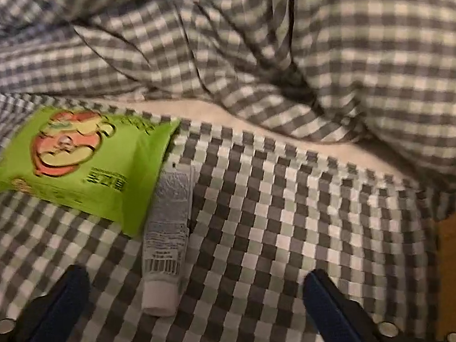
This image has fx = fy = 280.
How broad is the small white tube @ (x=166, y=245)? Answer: 28 mm.
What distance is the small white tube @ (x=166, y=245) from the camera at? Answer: 168 mm.
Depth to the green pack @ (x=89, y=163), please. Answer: 172 mm.
